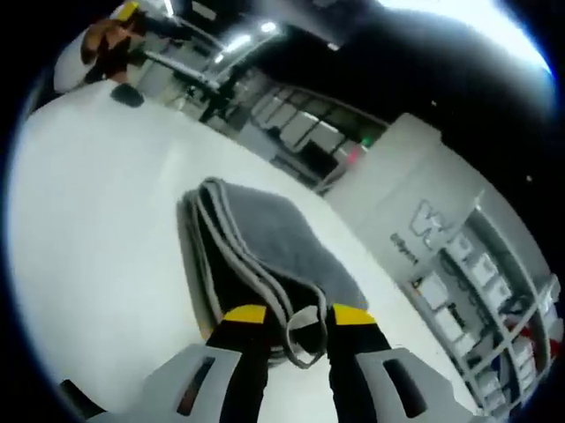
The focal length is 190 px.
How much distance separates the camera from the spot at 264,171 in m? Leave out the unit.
0.57
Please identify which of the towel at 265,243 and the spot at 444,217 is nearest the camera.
towel at 265,243
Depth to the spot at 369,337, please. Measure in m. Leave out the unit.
0.07
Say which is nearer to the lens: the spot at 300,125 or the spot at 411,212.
spot at 411,212
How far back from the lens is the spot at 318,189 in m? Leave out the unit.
2.78
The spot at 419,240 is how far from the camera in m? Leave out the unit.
2.04
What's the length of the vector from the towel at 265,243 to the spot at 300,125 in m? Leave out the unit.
4.64
